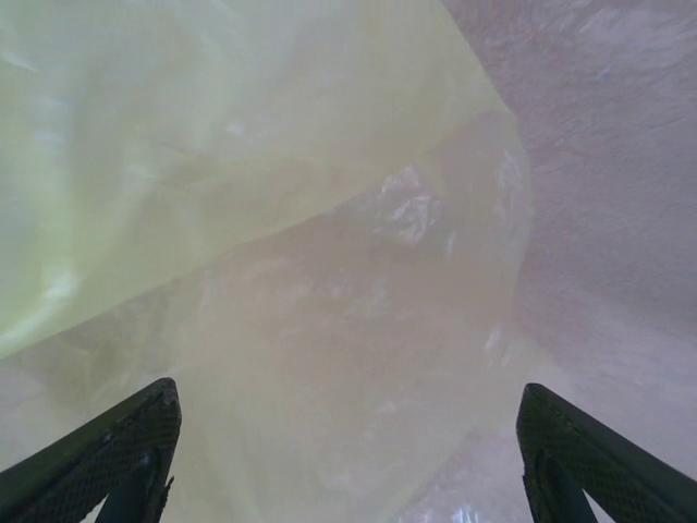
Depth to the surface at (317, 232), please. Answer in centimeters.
Looks like 22.3 centimeters.
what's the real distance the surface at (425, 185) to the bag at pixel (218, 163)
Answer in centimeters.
Approximately 12.0 centimeters.
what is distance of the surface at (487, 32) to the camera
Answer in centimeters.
Depth: 21.0 centimeters.
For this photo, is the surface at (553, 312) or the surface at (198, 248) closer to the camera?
The surface at (553, 312), by the look of it.
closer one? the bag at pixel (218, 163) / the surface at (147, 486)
The surface at (147, 486).
